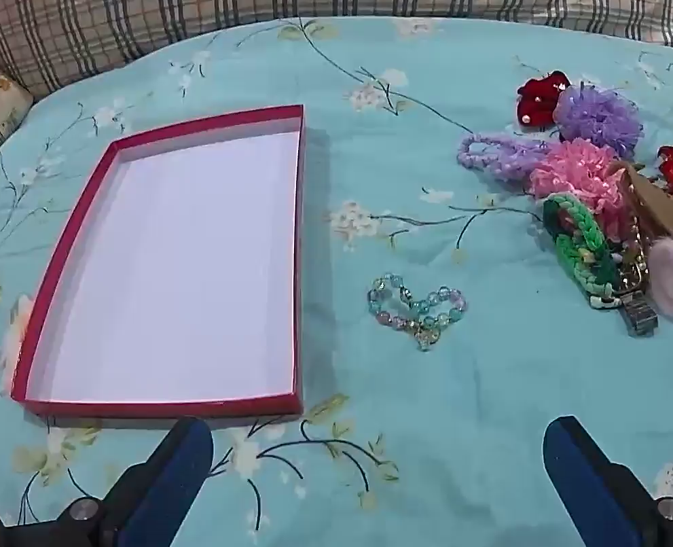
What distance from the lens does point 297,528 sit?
0.18 m

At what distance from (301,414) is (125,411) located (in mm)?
106

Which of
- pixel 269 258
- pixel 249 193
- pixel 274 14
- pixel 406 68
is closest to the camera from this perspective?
pixel 269 258

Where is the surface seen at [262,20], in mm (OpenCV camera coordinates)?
(-108, -347, 496)

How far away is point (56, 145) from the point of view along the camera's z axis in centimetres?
44.2

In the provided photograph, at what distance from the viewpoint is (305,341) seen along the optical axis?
0.26 m

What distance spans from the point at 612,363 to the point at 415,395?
0.388 feet

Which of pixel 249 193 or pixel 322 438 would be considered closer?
pixel 322 438

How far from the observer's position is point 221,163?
383 mm

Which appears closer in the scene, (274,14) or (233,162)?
(233,162)

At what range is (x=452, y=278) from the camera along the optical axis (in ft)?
0.93

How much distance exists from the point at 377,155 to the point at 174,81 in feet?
0.94

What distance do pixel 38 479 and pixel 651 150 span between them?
1.880 ft

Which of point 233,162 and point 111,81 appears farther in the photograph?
point 111,81

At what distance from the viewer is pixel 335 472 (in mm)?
201

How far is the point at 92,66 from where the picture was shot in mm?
509

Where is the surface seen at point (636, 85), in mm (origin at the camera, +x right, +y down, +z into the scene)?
(351, -237, 372)

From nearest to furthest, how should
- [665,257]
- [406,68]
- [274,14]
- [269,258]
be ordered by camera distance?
1. [665,257]
2. [269,258]
3. [406,68]
4. [274,14]

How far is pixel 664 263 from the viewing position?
0.21 meters

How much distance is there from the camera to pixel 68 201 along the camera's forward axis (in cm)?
39.1

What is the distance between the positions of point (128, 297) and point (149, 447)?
12.5 cm

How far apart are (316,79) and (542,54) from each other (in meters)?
0.28

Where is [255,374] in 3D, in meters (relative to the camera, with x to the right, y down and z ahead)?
(-0.050, 0.060, 0.248)
